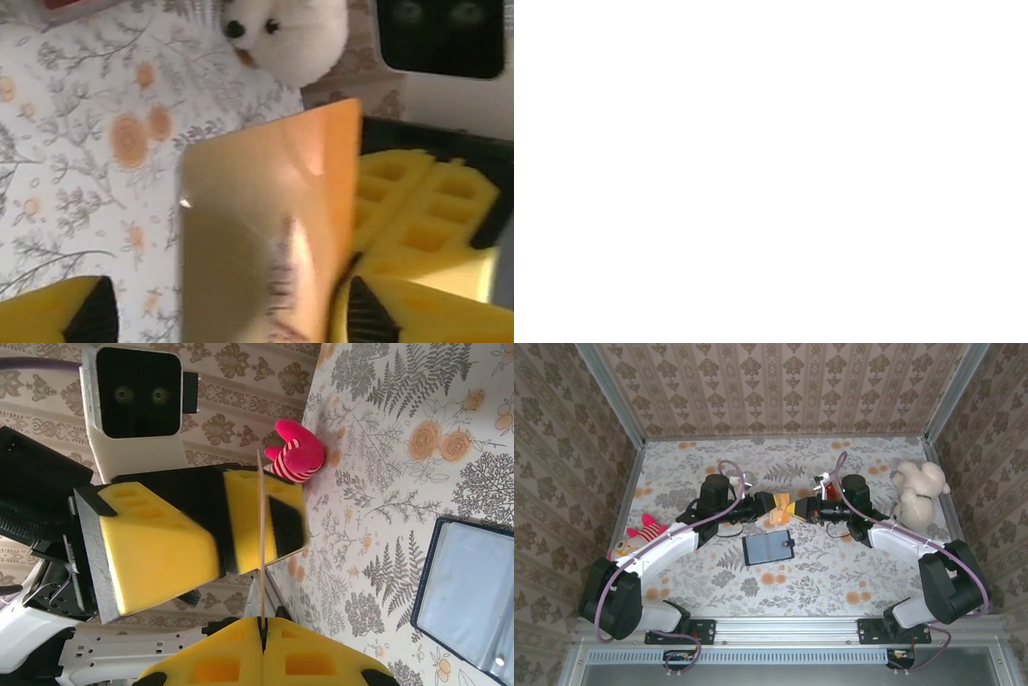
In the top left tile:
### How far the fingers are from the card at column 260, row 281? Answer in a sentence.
The Euclidean distance from the gripper fingertips to the card at column 260, row 281 is 0.6 centimetres.

